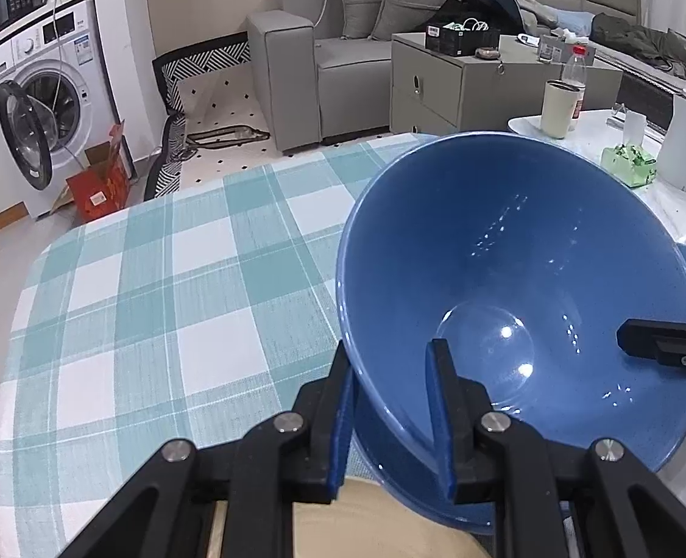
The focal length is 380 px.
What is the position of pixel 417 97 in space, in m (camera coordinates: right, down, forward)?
(0.215, -0.552, 1.029)

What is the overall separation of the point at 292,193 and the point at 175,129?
165.1 cm

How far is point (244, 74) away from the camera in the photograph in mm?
1793

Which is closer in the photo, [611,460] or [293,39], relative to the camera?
[611,460]

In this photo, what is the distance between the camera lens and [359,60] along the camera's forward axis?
126.8 cm

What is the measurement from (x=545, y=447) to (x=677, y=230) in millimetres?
731

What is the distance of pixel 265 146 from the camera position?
1.540 m

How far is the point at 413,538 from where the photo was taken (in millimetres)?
179

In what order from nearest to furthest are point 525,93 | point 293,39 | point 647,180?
1. point 647,180
2. point 525,93
3. point 293,39

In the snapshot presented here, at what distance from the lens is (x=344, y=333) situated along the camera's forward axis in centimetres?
11.3

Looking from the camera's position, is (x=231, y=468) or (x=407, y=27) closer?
(x=231, y=468)

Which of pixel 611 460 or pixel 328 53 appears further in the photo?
pixel 328 53

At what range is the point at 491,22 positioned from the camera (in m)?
1.312

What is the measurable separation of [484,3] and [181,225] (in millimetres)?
1657

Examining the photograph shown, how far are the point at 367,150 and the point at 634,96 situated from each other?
1.494 metres

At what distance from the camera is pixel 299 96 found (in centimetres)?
127.9

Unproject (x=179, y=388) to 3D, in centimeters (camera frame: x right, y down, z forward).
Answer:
(-14.1, 9.3, 28.7)

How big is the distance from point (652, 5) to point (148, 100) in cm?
387.2

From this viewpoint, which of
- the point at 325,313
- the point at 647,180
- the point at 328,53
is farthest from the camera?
the point at 328,53

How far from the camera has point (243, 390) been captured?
284mm

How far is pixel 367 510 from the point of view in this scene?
0.192 m

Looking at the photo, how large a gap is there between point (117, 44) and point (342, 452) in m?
1.636

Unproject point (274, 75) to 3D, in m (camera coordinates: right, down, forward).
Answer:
(-0.268, -0.718, 1.190)
